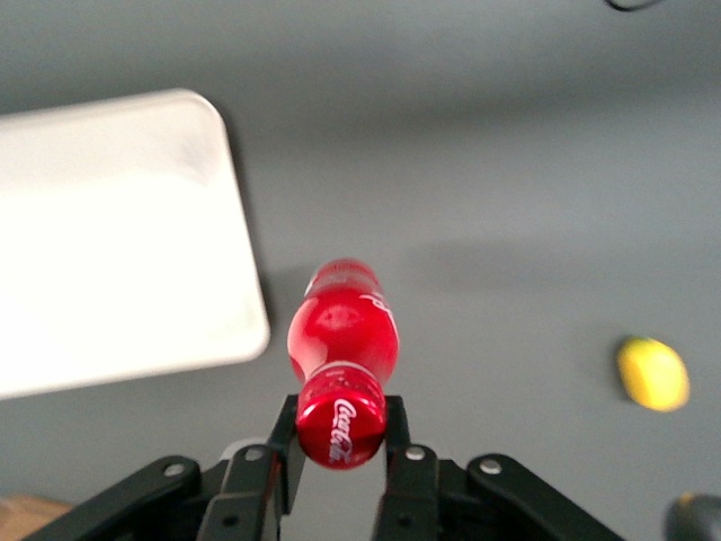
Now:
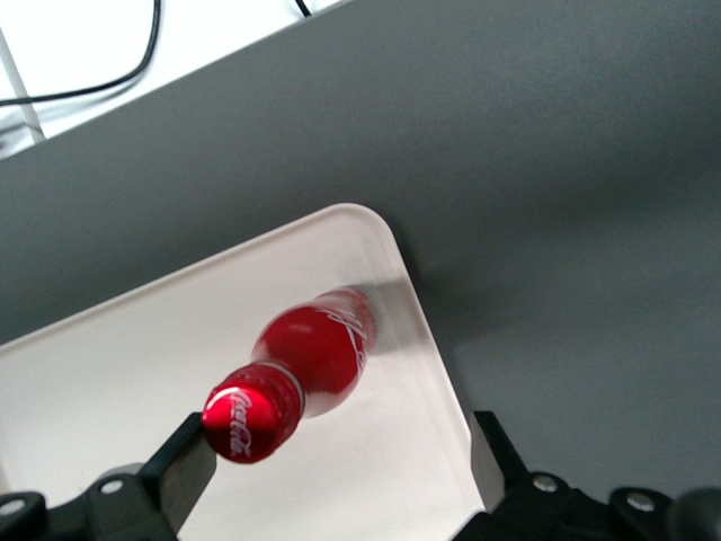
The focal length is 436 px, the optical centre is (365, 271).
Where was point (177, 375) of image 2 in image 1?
[39, 196]
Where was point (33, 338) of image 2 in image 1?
out of view
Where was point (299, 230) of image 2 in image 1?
[152, 104]
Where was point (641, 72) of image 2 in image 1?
[419, 49]
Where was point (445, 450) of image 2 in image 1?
[237, 285]
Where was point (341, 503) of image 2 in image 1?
[159, 310]
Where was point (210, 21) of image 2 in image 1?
out of view
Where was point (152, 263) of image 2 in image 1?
[24, 101]
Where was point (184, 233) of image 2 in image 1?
[55, 83]
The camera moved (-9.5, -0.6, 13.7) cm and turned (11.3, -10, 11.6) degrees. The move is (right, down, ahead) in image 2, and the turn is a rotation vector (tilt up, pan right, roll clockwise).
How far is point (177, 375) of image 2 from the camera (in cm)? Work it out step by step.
Same point in image 1: (39, 196)
Lens distortion: small
Corrected for the turn = (39, 196) rotated by (-11.3, 10, -11.6) degrees = (146, 338)
Disparity in y = 338 − 375 = -37 px
Pixels from centre = 338 − 271 = 67 px
Depth = (focal length × move down − pixels from centre × move ahead) / disparity = (436 × (-0.6) − 67 × 13.7) / (-37) = (-261.6 − 917.9) / (-37) = -1179.5 / (-37) = 31.9 cm
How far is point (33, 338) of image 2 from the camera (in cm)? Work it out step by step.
Same point in image 1: out of view, so can't triangulate
Depth ≈ 32.9 cm
